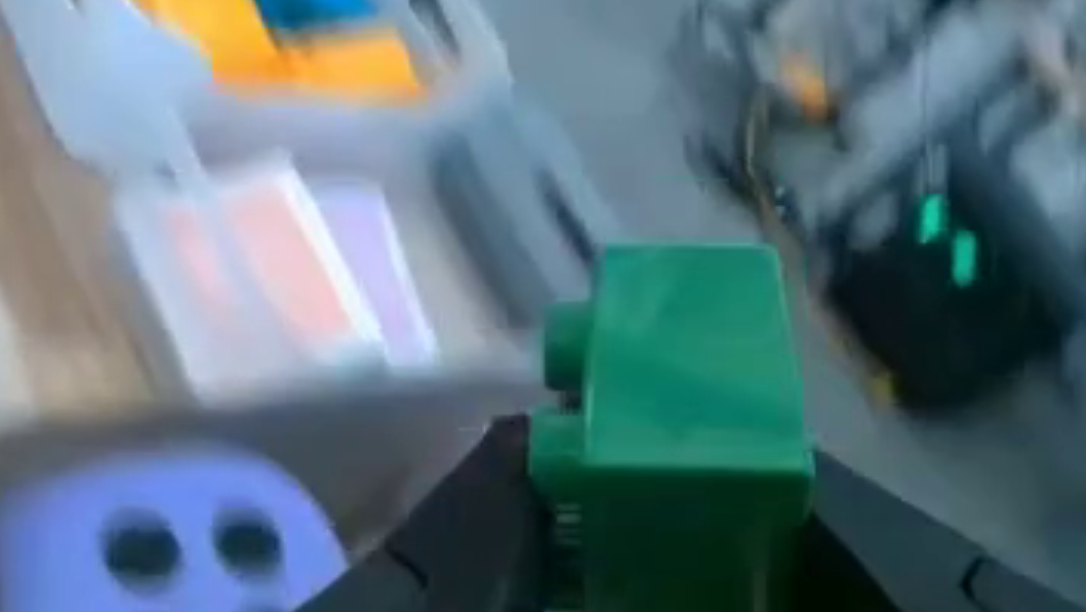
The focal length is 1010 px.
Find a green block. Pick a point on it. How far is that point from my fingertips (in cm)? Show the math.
Where the fingertips would meet: pixel (654, 470), depth ≈ 10.9 cm
Green block: pixel (675, 462), depth ≈ 7.9 cm
Ahead = object depth - fingertip depth = 7.9 - 10.9 = -3.0 cm
Right of the fingertips ≈ -0.1 cm
Down from the fingertips ≈ -0.6 cm
Total distance = sqrt(ahead^2 + right^2 + down^2) = sqrt((-3.0)^2 + (-0.1)^2 + (-0.6)^2) = 3.1 cm
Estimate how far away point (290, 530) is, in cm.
24.8
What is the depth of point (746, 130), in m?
3.167
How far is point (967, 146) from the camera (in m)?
2.797
